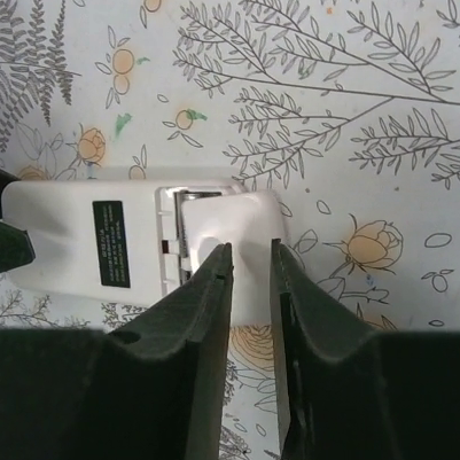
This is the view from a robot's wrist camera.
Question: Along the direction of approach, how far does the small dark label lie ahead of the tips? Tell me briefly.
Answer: That'd be 3.5 centimetres.

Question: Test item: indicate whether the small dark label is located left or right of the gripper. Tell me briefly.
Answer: Should be left.

